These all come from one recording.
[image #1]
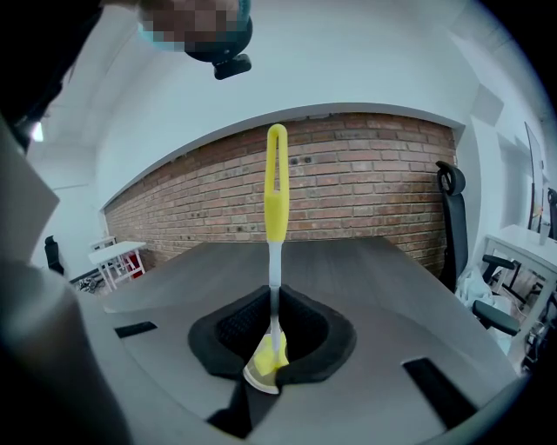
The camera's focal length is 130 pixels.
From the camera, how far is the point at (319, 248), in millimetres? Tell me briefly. 611 mm, roughly.
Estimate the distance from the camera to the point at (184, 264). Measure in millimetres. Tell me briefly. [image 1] 561 mm from the camera.
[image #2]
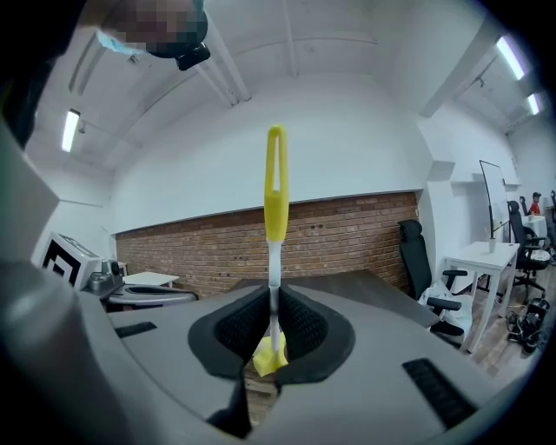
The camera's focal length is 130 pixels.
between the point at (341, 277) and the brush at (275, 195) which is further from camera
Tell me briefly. The more distant is the point at (341, 277).
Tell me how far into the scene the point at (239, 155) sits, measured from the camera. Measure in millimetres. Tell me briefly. Depth: 1190 mm.
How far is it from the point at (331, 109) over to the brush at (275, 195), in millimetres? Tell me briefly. About 1538 mm, straight-line.
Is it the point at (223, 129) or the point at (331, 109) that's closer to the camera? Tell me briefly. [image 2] The point at (331, 109) is closer to the camera.
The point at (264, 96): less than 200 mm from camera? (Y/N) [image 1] N
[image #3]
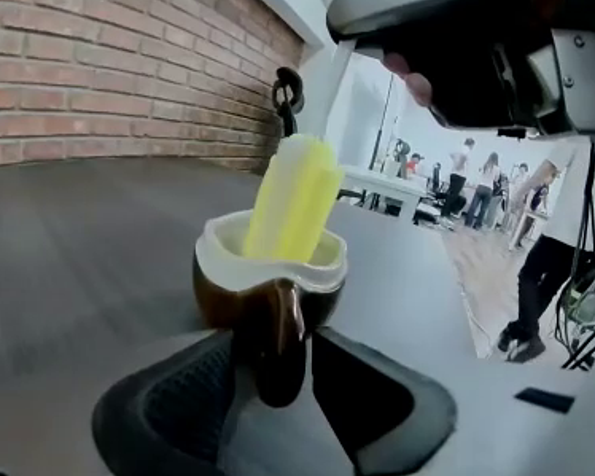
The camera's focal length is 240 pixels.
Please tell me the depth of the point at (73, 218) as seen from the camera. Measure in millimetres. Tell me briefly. The camera is 219 mm from the point at (73, 218).
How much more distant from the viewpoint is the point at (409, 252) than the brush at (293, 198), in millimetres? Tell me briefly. Approximately 230 mm.
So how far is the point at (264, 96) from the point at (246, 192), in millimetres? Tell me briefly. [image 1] I'd say 519 mm.
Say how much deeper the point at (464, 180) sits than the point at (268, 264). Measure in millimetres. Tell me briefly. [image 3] The point at (464, 180) is farther by 3346 mm.
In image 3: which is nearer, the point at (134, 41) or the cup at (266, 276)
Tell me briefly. The cup at (266, 276) is closer to the camera.
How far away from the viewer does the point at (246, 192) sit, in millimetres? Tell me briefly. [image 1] The camera is 758 mm from the point at (246, 192).
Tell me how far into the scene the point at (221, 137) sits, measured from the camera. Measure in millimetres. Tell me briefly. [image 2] 1259 mm from the camera.
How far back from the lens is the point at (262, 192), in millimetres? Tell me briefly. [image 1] The point at (262, 192) sits about 736 mm away.
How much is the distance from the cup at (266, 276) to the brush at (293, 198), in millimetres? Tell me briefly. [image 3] Somewhere around 44 mm.
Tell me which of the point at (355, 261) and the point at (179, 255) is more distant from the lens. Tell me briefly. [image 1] The point at (179, 255), by depth.
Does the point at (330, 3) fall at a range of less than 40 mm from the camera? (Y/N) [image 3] N
